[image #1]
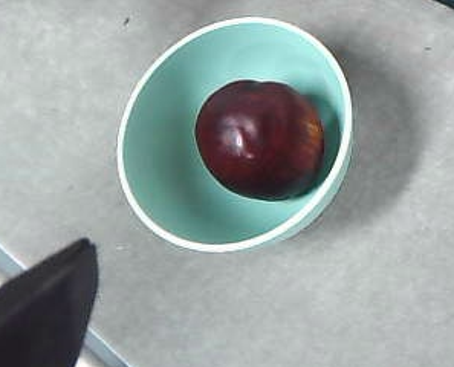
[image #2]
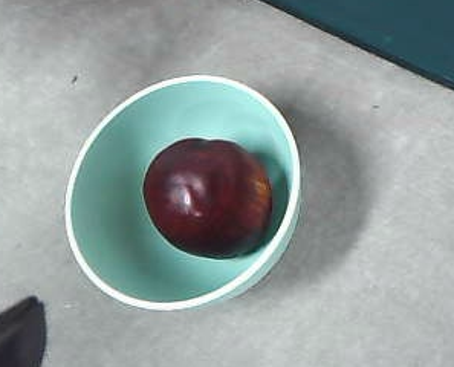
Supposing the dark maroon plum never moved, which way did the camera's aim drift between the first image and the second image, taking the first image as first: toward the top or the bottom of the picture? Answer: the top
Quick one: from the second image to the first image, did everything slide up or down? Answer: up
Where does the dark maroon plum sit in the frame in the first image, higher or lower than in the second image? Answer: higher
